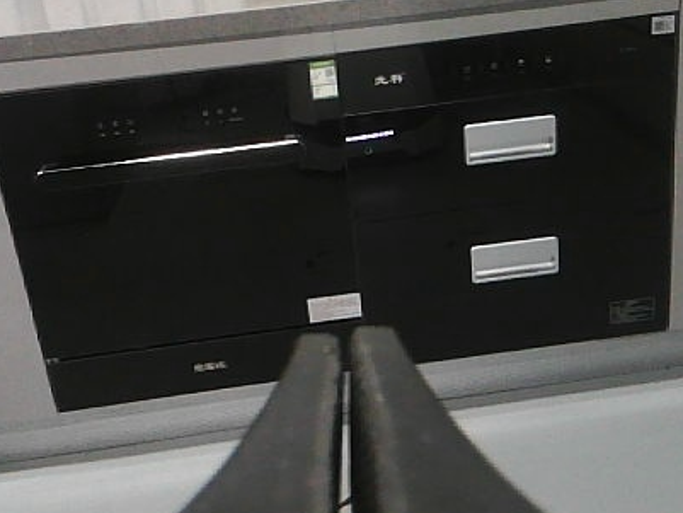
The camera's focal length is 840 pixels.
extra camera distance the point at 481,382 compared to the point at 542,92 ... 26 cm.
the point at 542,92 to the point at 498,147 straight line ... 12 cm.
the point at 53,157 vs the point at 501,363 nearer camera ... The point at 53,157.
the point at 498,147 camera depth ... 149 cm.
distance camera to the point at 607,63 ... 144 cm.
